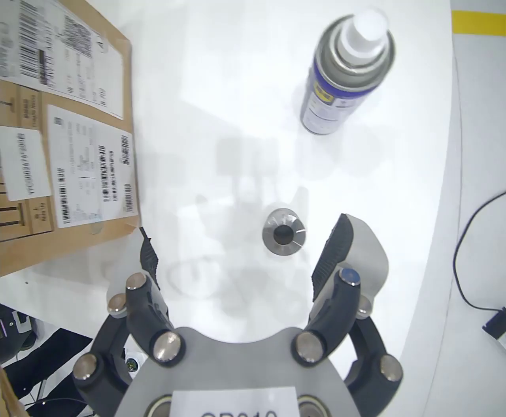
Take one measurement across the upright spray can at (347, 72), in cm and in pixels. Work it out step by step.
True size ≈ 4.1 cm
Endpoints: (317, 45), (369, 93)
Size in pixels = √((369 - 317)² + (93 - 45)²) = 71 px
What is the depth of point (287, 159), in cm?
21.0
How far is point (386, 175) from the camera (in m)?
0.195
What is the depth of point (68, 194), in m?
0.159
